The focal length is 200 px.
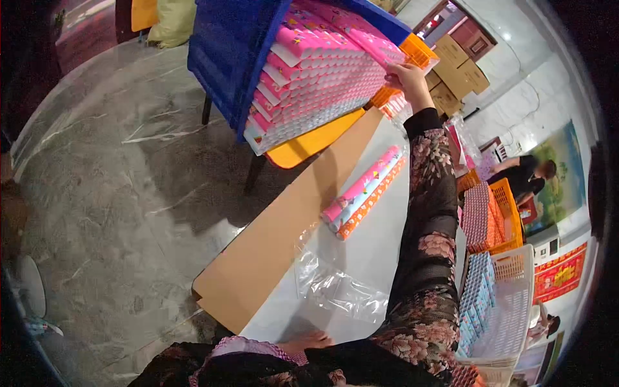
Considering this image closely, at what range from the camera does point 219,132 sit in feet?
3.210

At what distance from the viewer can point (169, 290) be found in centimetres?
62.3

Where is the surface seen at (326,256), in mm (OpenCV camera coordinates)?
(62, 158, 471)

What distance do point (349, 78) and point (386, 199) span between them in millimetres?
373

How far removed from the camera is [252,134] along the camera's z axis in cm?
47.2

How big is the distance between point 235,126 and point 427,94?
18.25 inches

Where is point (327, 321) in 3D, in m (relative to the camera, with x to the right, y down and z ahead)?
(0.065, 0.314, 0.406)

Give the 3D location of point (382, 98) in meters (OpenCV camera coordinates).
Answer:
(0.394, -0.451, 0.822)

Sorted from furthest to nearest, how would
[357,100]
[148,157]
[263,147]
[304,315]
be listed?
1. [148,157]
2. [357,100]
3. [263,147]
4. [304,315]

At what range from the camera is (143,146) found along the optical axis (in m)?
0.791

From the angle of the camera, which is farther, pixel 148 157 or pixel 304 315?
pixel 148 157

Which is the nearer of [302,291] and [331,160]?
[302,291]

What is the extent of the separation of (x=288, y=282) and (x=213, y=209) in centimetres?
55.8

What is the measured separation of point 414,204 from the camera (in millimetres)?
272

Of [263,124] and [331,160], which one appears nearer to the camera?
[263,124]

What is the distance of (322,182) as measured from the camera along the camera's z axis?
51.1 cm

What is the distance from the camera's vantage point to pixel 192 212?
77.2cm

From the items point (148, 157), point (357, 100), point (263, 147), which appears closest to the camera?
point (263, 147)

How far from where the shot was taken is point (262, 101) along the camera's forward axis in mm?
379

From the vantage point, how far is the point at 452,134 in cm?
150.6

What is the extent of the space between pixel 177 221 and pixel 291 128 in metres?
0.621

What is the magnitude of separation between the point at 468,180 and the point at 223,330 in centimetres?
239.1

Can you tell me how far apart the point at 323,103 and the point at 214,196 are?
62.0cm
